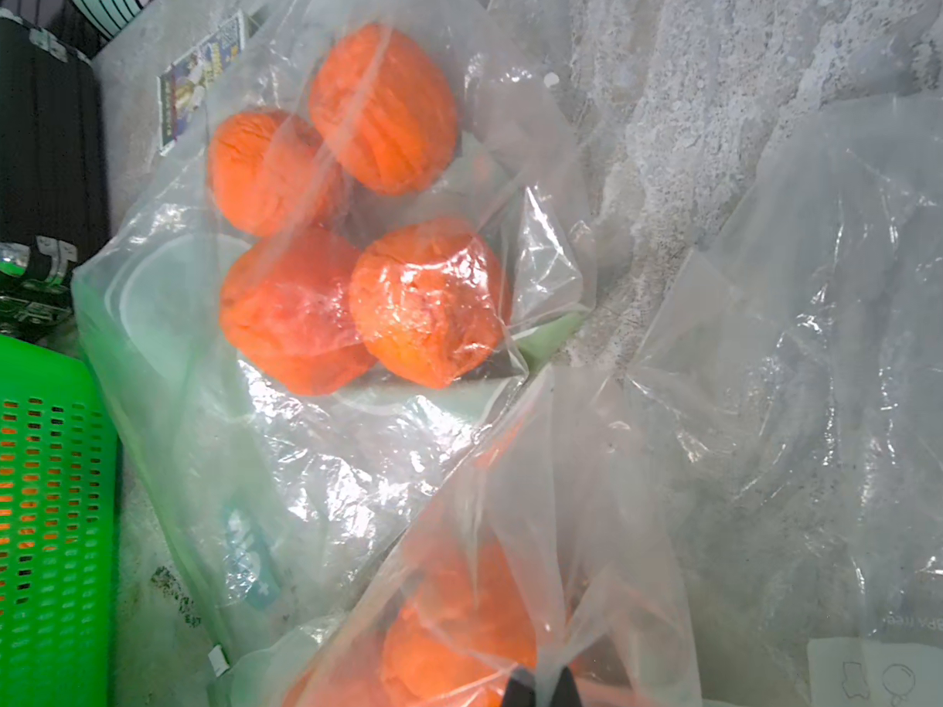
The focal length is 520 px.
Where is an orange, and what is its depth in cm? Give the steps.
Location: (380, 111)
Edges: (331, 150), (441, 73)
Apparent size = √((441 − 331)² + (150 − 73)²) = 134 px
Real size ≈ 5.9 cm
Depth = focal length × real size / apparent size = 520 × 5.9 / 134 = 22.9 cm
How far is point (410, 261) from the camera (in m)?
0.198
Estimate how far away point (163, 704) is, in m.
0.320
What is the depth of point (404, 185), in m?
0.230
